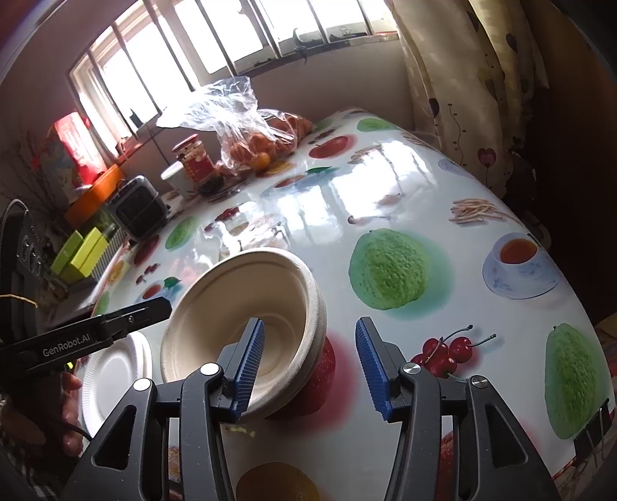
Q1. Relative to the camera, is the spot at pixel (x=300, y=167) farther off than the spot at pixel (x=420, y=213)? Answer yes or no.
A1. yes

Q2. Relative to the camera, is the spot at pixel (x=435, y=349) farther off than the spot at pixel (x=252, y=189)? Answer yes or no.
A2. no

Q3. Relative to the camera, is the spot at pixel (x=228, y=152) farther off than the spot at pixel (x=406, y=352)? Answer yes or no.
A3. yes

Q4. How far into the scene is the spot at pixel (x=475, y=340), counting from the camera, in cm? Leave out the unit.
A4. 13

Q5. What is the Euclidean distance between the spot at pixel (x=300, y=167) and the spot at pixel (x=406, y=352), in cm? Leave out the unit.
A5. 36

